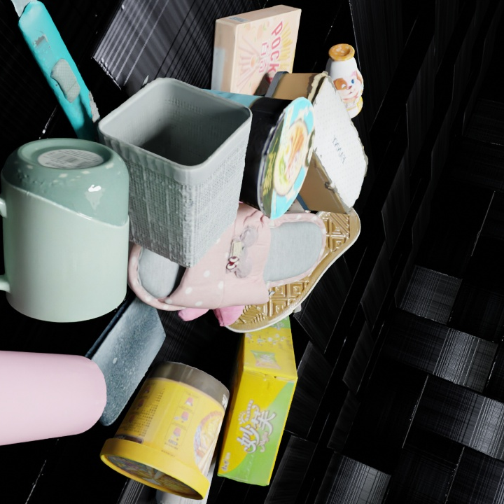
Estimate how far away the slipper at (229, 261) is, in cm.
65.2
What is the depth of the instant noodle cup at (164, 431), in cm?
69.4
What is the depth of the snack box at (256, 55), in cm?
68.7
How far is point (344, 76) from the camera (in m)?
0.885
